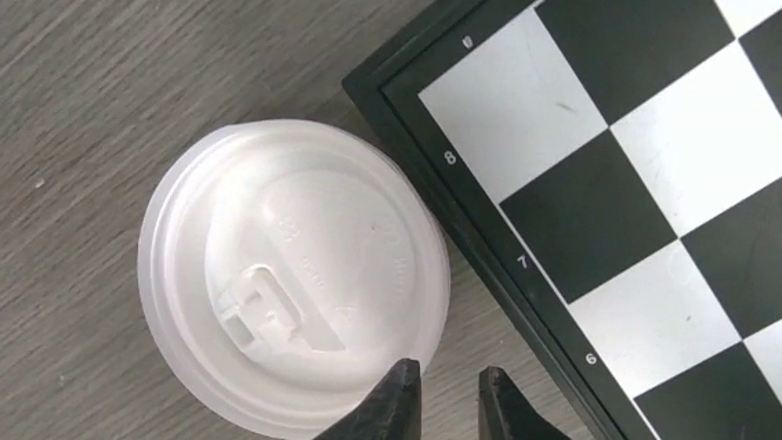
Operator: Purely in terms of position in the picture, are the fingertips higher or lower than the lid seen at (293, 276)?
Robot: The fingertips are lower in the picture.
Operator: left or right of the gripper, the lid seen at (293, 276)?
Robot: Pretty sure it's left.
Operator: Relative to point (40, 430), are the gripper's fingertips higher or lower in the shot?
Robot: In the shot, the gripper's fingertips appear higher than point (40, 430).
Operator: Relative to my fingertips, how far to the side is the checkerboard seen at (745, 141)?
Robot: Estimate: 7.6cm right.
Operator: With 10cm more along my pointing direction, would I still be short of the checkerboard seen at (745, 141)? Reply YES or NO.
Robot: NO
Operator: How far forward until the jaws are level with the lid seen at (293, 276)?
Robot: Looks like 3.8cm.
